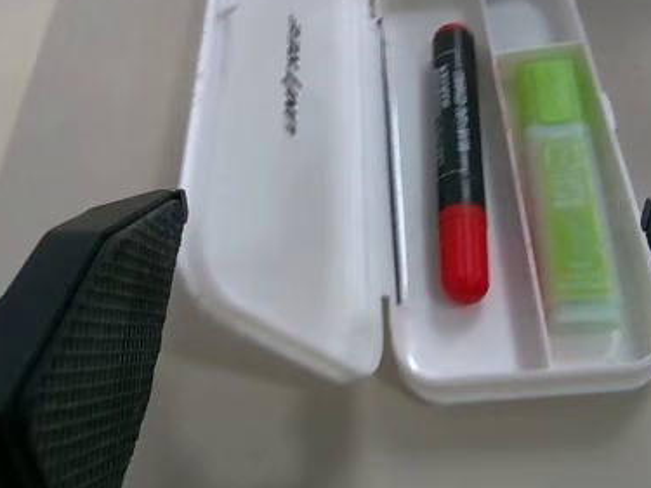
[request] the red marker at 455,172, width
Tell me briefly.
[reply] Something like 1.6cm.
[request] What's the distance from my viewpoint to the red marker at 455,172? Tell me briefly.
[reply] Looks like 24.8cm.
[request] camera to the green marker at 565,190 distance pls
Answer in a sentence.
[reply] Its depth is about 23.9cm.
